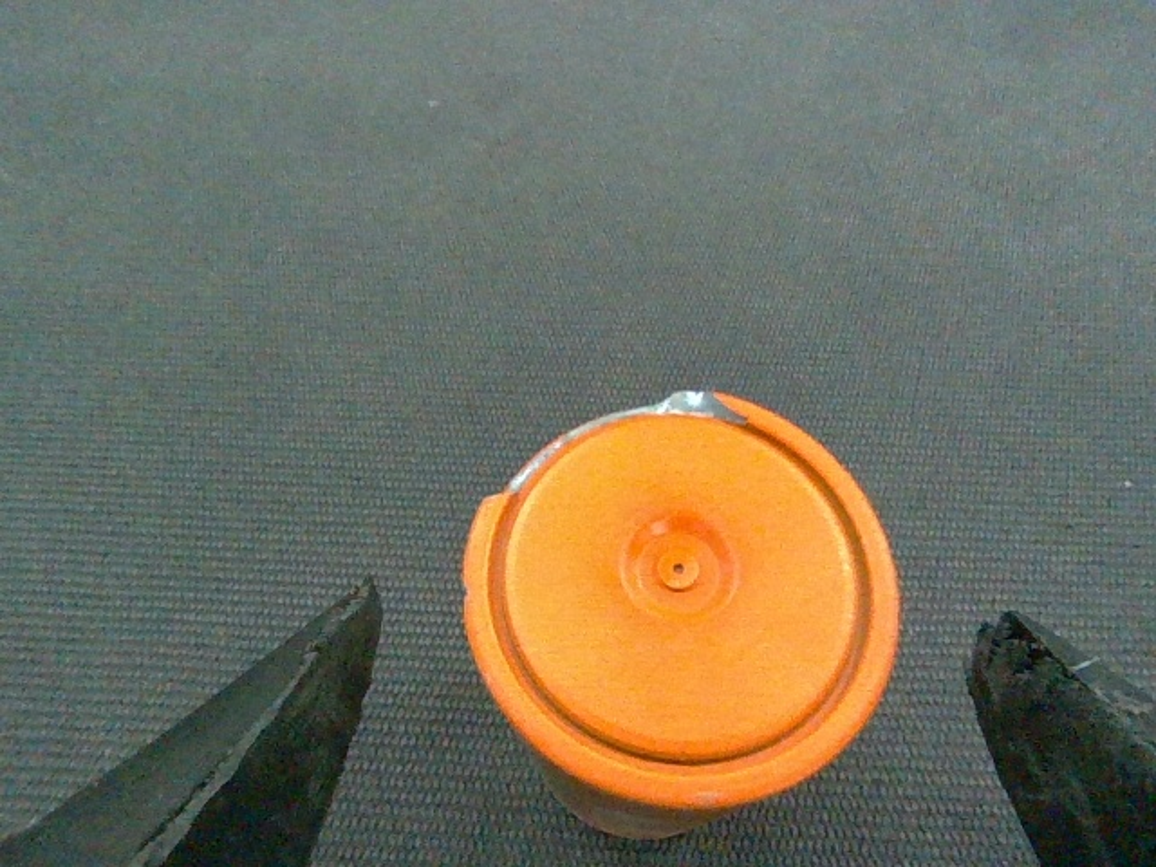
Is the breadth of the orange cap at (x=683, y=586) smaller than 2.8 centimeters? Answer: No.
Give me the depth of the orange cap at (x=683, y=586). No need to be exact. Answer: 7 centimeters.
